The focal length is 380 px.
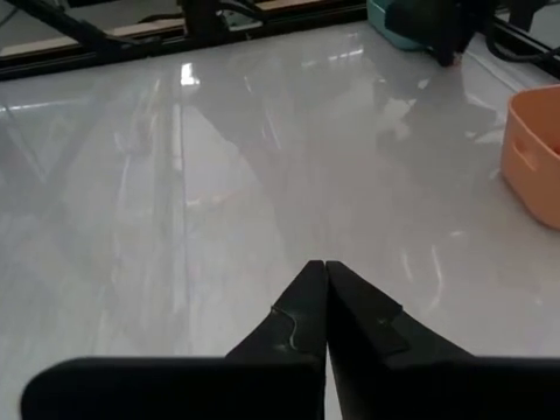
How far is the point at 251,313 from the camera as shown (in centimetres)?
23.5

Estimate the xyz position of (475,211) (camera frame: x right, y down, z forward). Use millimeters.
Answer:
(144, 1, 275)

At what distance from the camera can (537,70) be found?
1.354 feet

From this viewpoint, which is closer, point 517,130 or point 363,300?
point 363,300

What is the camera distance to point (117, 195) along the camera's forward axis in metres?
0.333

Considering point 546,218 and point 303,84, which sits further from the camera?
point 303,84

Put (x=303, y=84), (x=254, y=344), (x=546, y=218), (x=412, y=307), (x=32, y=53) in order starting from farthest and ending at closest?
(x=32, y=53) > (x=303, y=84) > (x=546, y=218) > (x=412, y=307) > (x=254, y=344)

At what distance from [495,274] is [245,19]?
508mm

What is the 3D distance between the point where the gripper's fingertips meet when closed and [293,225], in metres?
0.176

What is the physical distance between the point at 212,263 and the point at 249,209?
0.057 meters

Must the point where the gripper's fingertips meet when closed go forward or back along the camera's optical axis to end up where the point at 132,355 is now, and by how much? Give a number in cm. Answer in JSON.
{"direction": "forward", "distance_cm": 11.5}

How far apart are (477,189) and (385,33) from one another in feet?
0.990

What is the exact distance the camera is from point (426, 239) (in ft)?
0.858

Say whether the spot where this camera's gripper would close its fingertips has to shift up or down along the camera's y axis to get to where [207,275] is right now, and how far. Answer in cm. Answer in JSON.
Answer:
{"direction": "down", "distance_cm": 2.6}

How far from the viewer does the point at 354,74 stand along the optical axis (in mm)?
453

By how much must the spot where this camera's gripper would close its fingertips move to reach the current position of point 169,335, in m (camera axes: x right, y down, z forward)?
(-0.079, 0.057, 0.121)

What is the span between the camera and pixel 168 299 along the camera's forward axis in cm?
24.9

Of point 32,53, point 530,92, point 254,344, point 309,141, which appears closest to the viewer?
point 254,344

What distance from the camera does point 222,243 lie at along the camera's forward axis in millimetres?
280

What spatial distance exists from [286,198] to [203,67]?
29.6cm

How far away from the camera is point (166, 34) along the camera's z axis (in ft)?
1.883

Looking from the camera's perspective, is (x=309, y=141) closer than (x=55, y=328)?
No

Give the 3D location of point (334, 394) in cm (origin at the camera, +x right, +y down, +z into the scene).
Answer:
(2.8, 9.6, 19.5)

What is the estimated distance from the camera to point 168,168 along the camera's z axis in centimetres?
35.4

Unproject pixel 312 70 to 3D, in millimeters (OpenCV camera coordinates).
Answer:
(40, -173, 470)

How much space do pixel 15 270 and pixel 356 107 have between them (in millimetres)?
336

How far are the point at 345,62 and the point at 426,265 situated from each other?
1.052 ft
